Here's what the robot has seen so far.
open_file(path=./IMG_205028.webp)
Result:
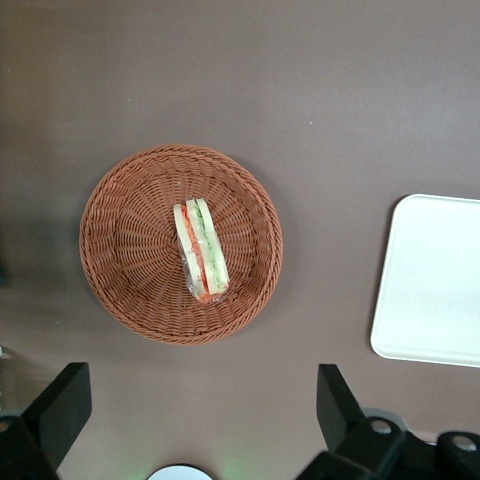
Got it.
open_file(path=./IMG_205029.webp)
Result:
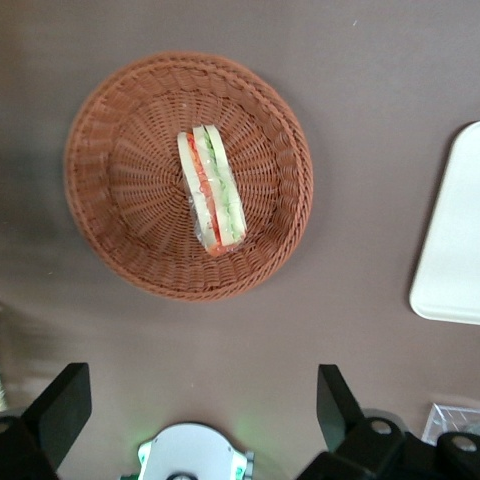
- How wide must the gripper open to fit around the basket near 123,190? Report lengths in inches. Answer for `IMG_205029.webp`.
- 11.3 in
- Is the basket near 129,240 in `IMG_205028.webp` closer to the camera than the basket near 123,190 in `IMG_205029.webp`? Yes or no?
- no
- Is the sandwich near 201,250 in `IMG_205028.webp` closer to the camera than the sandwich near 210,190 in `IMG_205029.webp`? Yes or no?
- no
